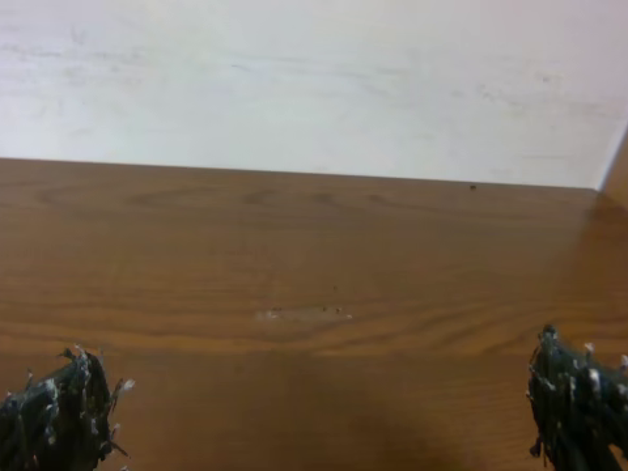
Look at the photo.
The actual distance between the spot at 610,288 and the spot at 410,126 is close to 0.313 m.
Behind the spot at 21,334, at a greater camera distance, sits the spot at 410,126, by 0.288 m.
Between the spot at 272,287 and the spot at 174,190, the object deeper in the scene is the spot at 174,190.
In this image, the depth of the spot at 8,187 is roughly 0.493 m.
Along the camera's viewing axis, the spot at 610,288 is 0.444 m out.
